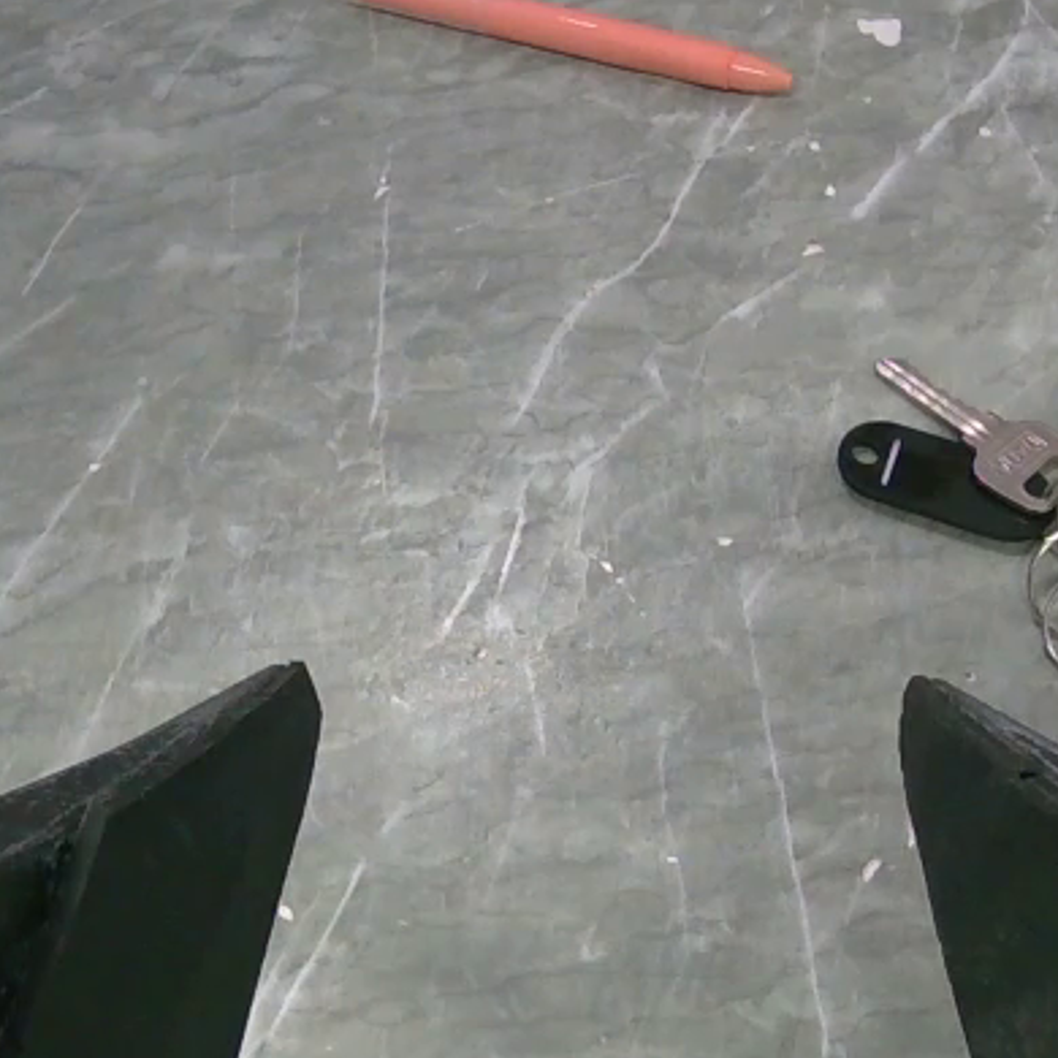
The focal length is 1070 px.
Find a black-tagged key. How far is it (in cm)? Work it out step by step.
Pixel: (904, 467)
Edges: (839, 448), (1054, 515)
Apparent size = sqrt((1054 - 839)^2 + (515 - 448)^2) = 225 px
Actual size ≈ 4.9 cm
Depth = focal length * actual size / apparent size = 1070 * 4.9 / 225 = 23.3 cm
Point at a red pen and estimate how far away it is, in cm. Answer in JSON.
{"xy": [524, 20], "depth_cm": 29.7}
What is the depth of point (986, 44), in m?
0.29
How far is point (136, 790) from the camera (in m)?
0.10
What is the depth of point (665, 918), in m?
0.20
